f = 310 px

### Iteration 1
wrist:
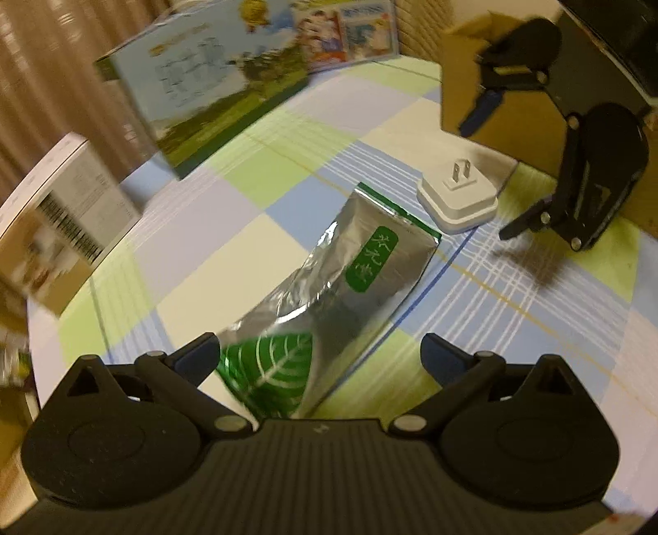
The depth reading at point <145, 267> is 30 cm.
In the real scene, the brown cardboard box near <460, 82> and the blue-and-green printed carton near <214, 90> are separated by 30 cm, point to point.
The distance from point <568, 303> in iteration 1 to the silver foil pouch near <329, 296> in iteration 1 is 19 cm.
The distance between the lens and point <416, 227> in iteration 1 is 23 cm.

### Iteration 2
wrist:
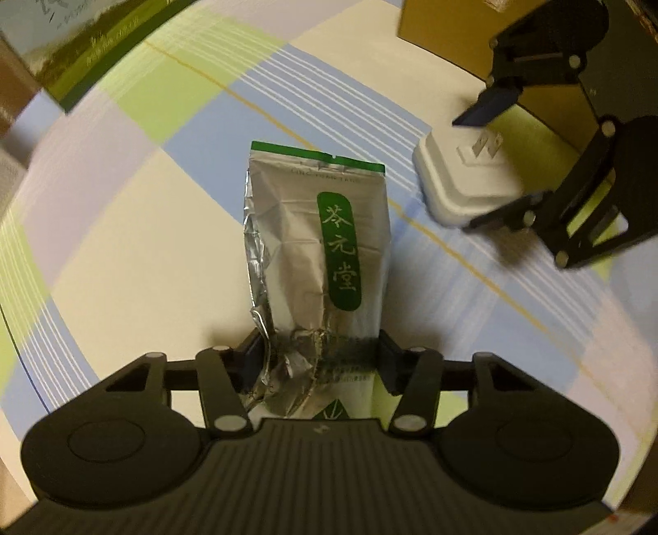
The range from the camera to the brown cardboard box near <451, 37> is 20 cm.

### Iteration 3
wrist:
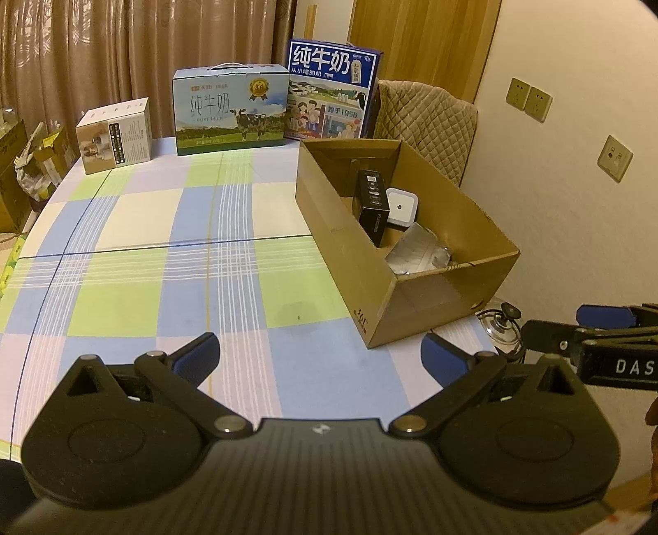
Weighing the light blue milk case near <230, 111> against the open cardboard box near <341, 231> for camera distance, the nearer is the open cardboard box.
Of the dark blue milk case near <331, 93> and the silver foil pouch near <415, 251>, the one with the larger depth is the dark blue milk case.
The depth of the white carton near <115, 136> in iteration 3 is 55 cm.
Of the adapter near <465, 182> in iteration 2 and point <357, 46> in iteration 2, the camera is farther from point <357, 46> in iteration 2.
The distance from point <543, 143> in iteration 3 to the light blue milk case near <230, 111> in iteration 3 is 85 cm.
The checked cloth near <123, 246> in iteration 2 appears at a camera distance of 18 cm.
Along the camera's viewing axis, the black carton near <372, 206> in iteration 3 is 46 cm out.
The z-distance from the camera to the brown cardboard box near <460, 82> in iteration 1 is 26 cm.
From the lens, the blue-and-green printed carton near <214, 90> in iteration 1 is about 34 cm away.
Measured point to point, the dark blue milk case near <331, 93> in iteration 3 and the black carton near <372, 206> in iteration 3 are 39 cm apart.
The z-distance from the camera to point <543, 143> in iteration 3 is 67 cm.
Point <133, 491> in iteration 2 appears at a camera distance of 3 cm.
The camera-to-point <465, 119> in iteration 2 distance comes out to 17 cm.
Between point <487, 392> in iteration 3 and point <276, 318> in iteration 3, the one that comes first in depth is point <487, 392> in iteration 3.
